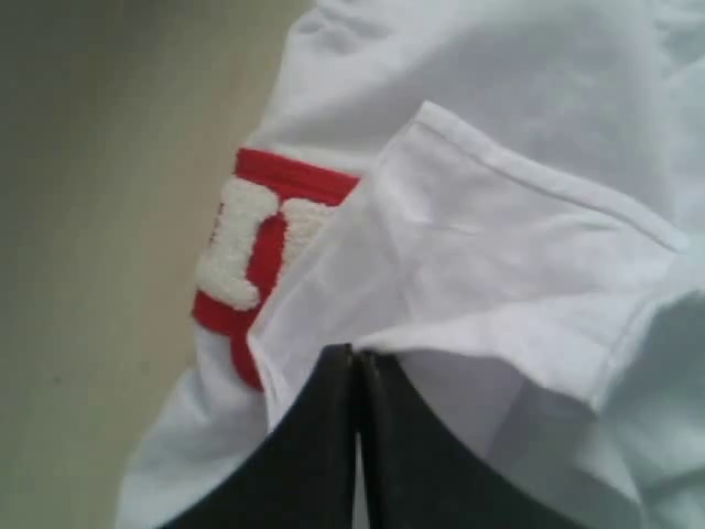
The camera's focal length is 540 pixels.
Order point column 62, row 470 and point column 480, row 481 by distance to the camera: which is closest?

point column 480, row 481

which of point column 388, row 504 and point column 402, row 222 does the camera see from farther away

point column 402, row 222

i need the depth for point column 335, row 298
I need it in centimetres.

roughly 18.9 cm

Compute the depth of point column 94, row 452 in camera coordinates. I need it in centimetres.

roughly 23.9 cm

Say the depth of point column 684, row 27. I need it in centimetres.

roughly 18.9 cm

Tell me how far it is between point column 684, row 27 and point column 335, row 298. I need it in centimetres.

roughly 15.3 cm

